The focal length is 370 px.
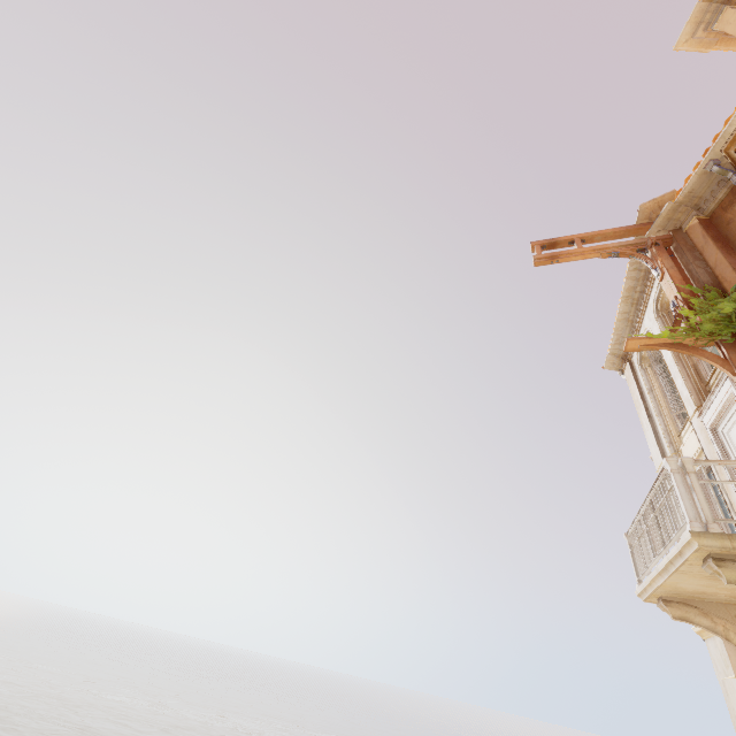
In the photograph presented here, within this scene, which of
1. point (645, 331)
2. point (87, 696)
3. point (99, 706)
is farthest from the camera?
point (87, 696)

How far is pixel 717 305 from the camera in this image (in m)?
7.10

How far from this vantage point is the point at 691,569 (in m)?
5.50

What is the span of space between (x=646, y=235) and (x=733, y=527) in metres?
7.17

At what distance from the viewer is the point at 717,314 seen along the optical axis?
6.98 meters

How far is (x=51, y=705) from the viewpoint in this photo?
5172 cm

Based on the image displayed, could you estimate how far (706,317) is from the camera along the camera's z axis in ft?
23.1

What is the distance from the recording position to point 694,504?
9164 millimetres

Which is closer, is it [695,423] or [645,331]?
[695,423]

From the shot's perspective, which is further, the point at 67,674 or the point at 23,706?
the point at 67,674

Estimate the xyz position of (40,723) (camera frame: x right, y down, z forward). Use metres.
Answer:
(-38.48, 41.86, 43.28)

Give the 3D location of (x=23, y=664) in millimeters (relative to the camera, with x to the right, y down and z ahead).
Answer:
(-71541, 61508, 76438)

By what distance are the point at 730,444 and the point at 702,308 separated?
2858 mm

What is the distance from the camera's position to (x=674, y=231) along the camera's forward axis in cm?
902

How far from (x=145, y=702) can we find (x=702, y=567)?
98063mm

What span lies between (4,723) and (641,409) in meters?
68.1

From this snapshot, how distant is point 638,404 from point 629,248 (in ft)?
18.1

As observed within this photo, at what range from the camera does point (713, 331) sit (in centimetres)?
675

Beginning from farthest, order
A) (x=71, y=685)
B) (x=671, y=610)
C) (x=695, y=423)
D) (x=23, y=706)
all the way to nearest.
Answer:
1. (x=71, y=685)
2. (x=23, y=706)
3. (x=695, y=423)
4. (x=671, y=610)

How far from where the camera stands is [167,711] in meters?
65.1

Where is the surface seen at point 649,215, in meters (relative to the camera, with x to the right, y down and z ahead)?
(7.35, -3.99, 9.62)

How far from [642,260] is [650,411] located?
5.10m

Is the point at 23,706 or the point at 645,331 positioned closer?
the point at 645,331
